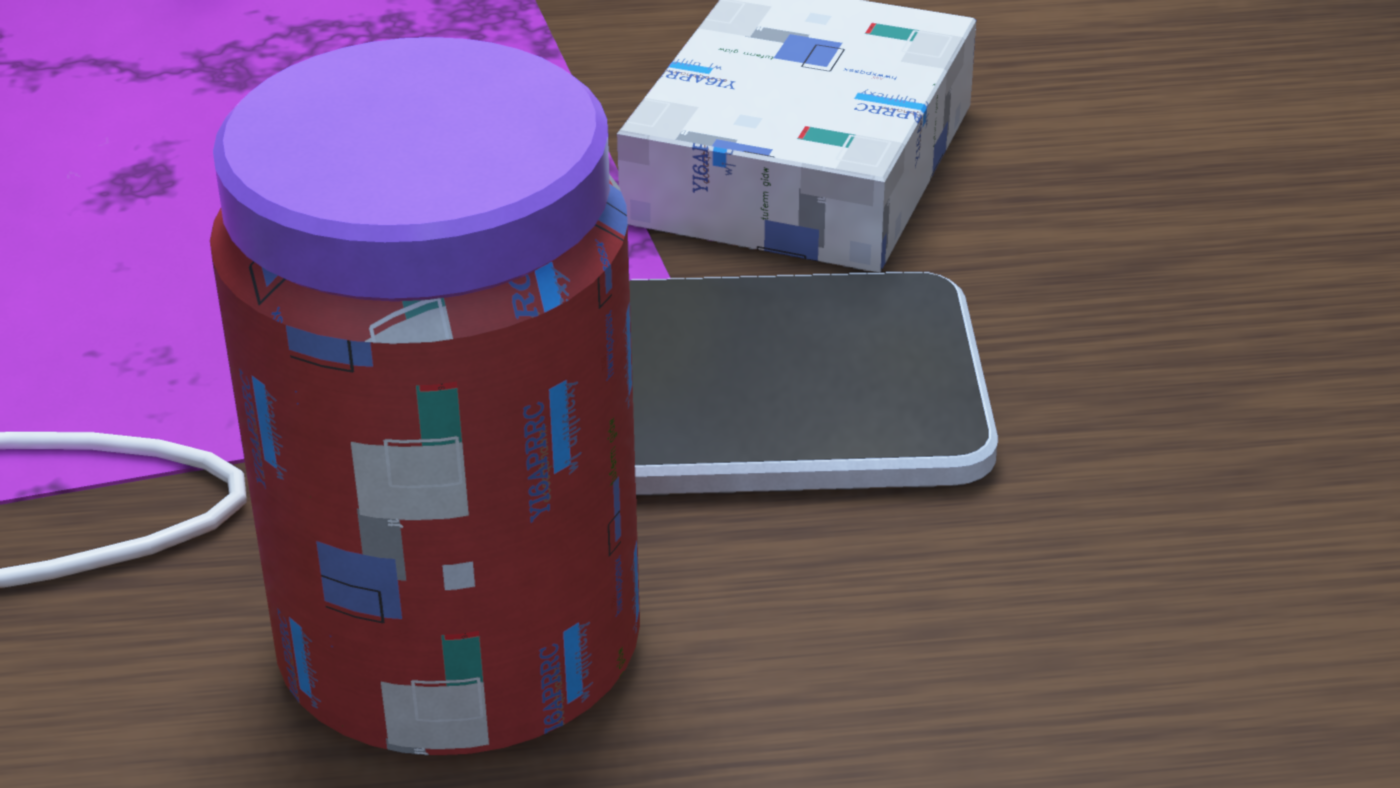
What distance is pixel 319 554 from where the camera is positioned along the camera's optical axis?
413 millimetres

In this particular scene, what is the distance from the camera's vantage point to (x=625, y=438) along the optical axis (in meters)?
0.43

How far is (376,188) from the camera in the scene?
0.38 m

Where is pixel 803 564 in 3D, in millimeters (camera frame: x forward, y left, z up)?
(489, -22, -36)

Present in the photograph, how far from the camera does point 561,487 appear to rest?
409mm

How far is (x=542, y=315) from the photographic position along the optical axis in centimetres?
38.5

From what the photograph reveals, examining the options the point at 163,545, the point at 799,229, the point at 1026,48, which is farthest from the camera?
the point at 1026,48

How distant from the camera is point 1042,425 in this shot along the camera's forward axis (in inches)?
20.76

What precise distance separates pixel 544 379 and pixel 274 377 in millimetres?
46

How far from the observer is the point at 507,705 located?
43.2 cm

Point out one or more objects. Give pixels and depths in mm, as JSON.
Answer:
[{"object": "box", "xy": [799, 127], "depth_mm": 579}]

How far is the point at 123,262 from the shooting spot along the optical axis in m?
0.58

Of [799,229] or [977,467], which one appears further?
[799,229]

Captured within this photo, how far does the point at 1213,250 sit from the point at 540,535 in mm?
244

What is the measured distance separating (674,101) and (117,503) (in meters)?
0.18

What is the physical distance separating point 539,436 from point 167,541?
12.8 cm

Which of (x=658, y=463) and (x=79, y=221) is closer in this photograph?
(x=658, y=463)

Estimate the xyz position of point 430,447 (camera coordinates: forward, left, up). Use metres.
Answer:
(0.392, 0.046, -0.009)
